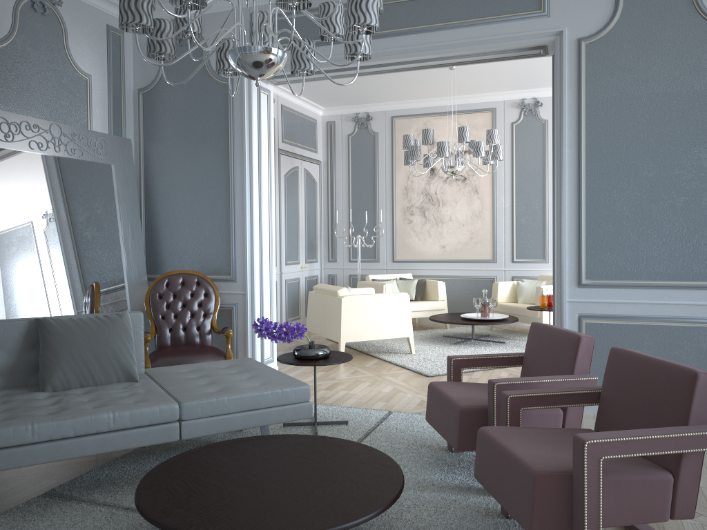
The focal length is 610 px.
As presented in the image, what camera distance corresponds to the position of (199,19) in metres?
2.62

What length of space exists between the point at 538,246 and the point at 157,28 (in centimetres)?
559

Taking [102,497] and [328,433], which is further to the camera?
[328,433]

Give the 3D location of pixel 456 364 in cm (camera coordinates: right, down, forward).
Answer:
(49, 52, 291)

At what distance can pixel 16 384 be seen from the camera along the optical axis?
2820 mm

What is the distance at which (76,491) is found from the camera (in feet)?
8.22

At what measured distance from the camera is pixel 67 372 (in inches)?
108

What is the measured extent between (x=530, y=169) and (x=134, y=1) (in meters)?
5.77

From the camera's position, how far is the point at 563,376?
2488 millimetres

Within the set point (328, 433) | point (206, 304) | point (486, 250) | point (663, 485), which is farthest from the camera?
point (486, 250)

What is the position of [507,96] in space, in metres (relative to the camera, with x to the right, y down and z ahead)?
(1.82, -1.85, 7.20)

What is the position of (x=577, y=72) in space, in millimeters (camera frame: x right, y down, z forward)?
(1298, -1056, 3547)

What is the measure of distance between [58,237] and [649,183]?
11.5ft

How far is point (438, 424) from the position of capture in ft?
8.81

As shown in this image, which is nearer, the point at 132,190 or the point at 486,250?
the point at 132,190

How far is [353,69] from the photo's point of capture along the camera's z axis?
411cm

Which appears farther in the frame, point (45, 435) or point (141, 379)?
point (141, 379)

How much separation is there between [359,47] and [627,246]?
1.99 metres

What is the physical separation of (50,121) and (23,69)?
1.09ft

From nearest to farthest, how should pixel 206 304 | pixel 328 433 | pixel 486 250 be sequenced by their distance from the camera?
pixel 328 433, pixel 206 304, pixel 486 250

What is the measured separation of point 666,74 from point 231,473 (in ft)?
10.0

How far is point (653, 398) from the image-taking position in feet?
6.47

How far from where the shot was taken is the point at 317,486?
1.97 meters
